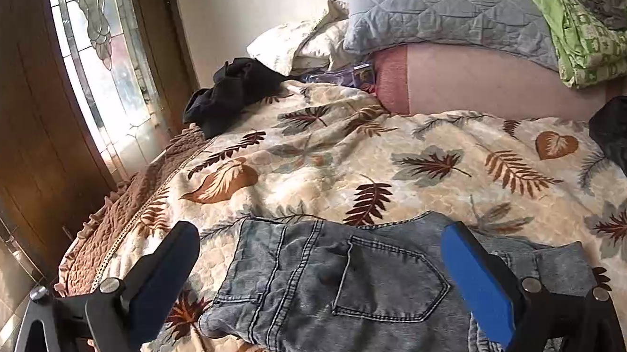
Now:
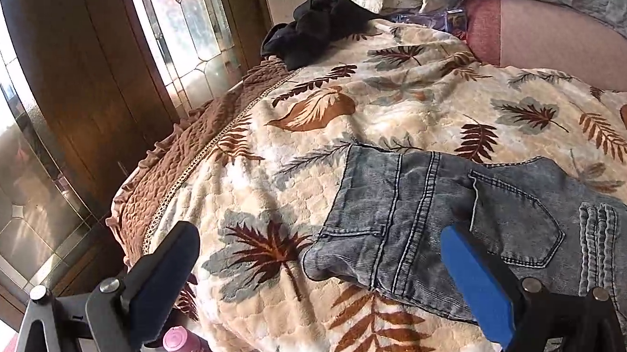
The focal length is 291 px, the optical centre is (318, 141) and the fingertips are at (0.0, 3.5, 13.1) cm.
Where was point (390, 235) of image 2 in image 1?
[266, 302]
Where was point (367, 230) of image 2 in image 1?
[247, 298]
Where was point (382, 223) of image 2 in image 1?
[260, 292]
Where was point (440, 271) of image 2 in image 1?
[309, 331]
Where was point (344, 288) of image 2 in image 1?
[240, 343]
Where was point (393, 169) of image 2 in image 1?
[276, 241]
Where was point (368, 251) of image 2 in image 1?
[246, 316]
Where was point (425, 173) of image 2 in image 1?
[304, 244]
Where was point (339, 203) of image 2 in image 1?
[231, 273]
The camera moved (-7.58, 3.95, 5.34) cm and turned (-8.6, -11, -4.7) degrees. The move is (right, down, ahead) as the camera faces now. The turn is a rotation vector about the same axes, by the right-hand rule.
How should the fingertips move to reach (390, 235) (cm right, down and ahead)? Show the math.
Match in image 1: (266, 302)
Lens distortion: too large to triangulate
Depth by eye ~ 24.0 cm
Right of the camera ~ 6.4 cm
Down from the camera ~ 8.2 cm
From the fingertips = (right, down, depth) - fingertips = (6.4, 8.2, 24.0) - (0.0, 3.5, 13.1) = (6.4, 4.7, 10.9) cm
If I closed now, would that point be between the fingertips? no
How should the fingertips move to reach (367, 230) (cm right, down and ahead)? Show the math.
Match in image 1: (247, 298)
Lens distortion: too large to triangulate
Depth by eye ~ 24.9 cm
Right of the camera ~ 4.4 cm
Down from the camera ~ 8.0 cm
From the fingertips = (right, down, depth) - fingertips = (4.4, 8.0, 24.9) - (0.0, 3.5, 13.1) = (4.4, 4.5, 11.8) cm
If I closed now, would that point be between the fingertips? no
